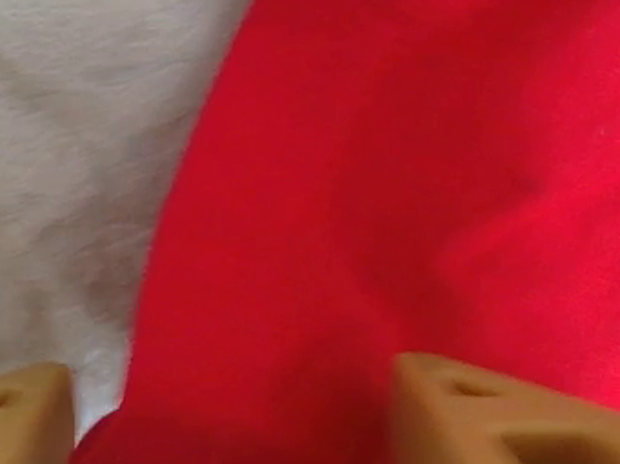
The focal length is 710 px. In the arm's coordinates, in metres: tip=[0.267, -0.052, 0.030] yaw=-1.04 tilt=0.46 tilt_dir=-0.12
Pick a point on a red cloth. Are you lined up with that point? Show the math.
Red cloth: pixel (500, 139)
Spot straight below the gripper: (226, 388)
Error right in the image ≈ 0.040 m
Error up in the image ≈ 0.032 m
Image right, in the arm's axes = (cos(yaw), sin(yaw)) = (cos(-1.04), sin(-1.04)) = (0.506, -0.862)
Image up, in the arm's axes = (-sin(yaw), cos(yaw)) = (0.862, 0.506)
Move = error right × image right + error up × image up = 0.040 × (0.506, -0.862) + 0.032 × (0.862, 0.506) = (0.048, -0.018) m
New position = tip + move = (0.267, -0.052) + (0.048, -0.018) = (0.315, -0.070) m
Length of the move = √(0.048² + (-0.018)²) = 0.051 m
Lined up (within 0.02 m)? 0.051 ≥ 0.02, so no
